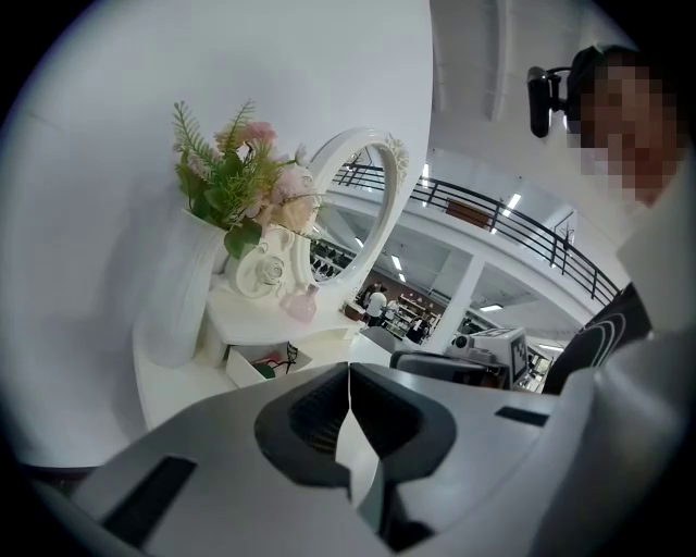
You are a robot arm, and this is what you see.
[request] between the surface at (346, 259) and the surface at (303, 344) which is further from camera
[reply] surface at (346, 259)
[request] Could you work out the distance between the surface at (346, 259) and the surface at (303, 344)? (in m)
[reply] 3.21
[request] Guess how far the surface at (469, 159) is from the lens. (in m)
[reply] 2.93
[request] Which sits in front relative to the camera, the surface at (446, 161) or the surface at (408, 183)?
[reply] surface at (408, 183)
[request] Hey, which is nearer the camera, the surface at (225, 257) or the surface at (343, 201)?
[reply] surface at (225, 257)
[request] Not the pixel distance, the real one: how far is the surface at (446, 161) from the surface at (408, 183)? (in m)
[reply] 4.15
